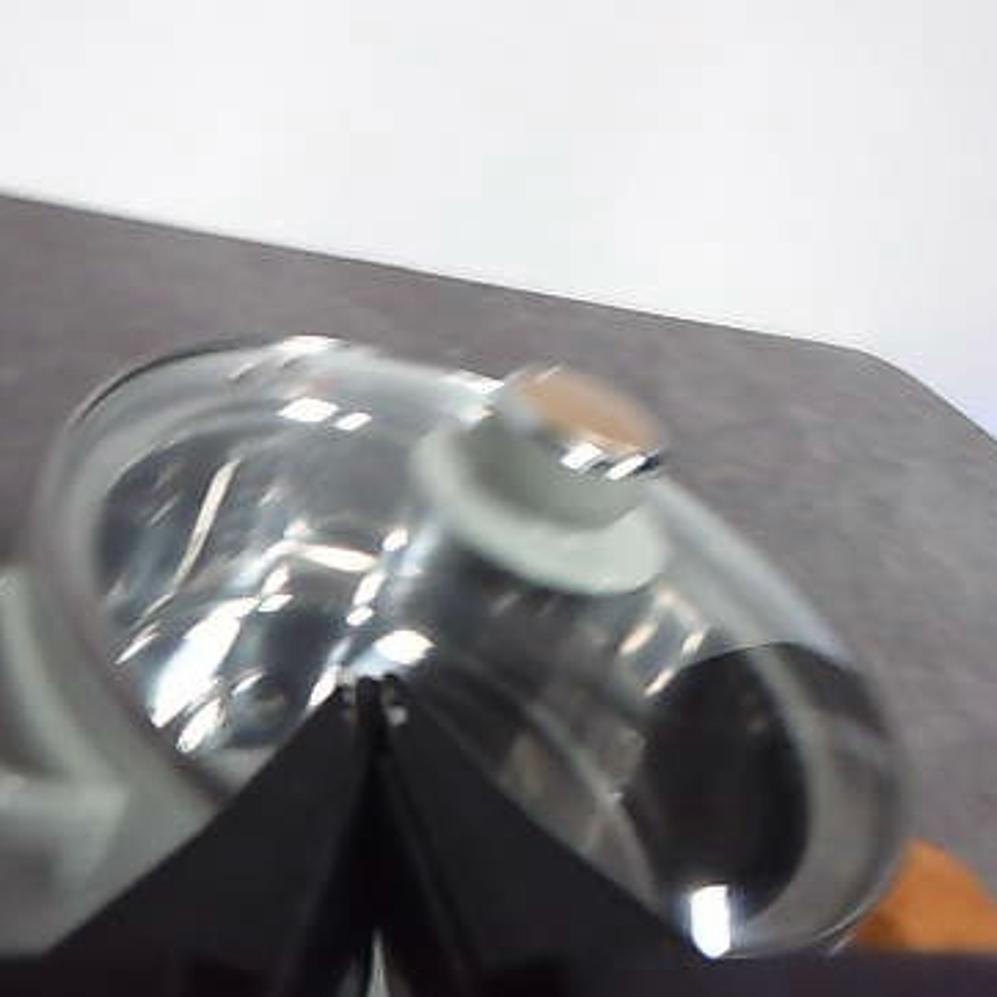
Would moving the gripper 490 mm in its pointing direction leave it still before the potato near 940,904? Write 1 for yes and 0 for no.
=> 0
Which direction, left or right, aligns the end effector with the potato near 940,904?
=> Right.
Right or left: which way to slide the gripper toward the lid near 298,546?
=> Left.
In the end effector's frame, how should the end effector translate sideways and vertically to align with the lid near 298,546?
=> 2.4 cm to the left and 9.8 cm down.
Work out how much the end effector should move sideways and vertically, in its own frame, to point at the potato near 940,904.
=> 20.6 cm to the right and 23.7 cm down.
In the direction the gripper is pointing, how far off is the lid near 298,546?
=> 26.1 cm.
